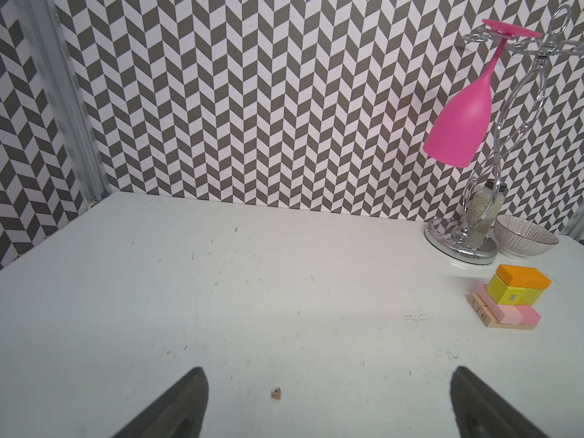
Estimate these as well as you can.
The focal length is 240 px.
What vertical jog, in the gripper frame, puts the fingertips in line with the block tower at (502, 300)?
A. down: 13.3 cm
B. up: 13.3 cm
A. down: 13.3 cm

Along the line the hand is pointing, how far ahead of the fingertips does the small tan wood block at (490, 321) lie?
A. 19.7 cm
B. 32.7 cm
A. 19.7 cm

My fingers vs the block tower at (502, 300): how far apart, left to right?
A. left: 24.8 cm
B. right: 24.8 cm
B. right: 24.8 cm

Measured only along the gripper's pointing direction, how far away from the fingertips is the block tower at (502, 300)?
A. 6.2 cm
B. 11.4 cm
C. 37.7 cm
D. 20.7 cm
D. 20.7 cm

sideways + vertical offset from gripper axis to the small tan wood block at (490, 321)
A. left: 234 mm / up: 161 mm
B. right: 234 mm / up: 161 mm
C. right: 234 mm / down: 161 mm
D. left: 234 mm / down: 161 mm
C. right: 234 mm / down: 161 mm

